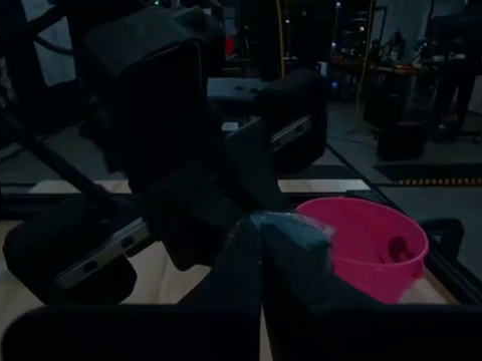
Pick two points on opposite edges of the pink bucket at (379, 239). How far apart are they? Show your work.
Actual size ≈ 14.9 cm
Opposite edges: (302, 204), (421, 276)
Apparent size = √((421 − 302)² + (276 − 204)²) = 139 px
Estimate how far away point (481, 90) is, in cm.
456.6
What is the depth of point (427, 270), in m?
0.48
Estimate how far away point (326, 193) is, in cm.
68.3
